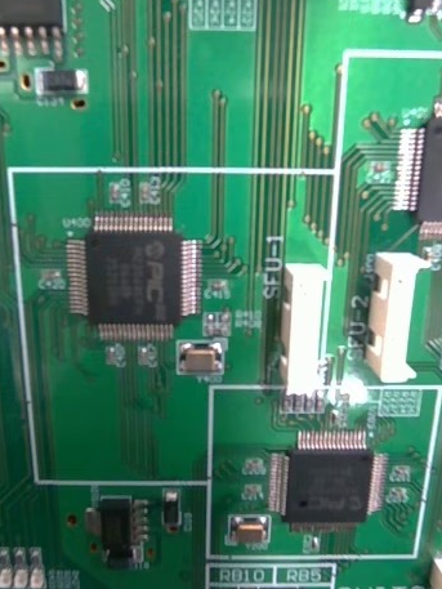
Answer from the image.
What depth would a depth sensor at the camera report for the point at (3, 511)?
[A] 1.3 in [B] 0.7 in [C] 2.3 in
[C]
Please compute the straight-line distance between the point at (255, 163) and the point at (260, 453).
[A] 1.3 in [B] 0.8 in
[A]
How far away from the viewer does the point at (177, 492) sit?
[A] 2.4 in [B] 0.6 in [C] 1.2 in
[A]
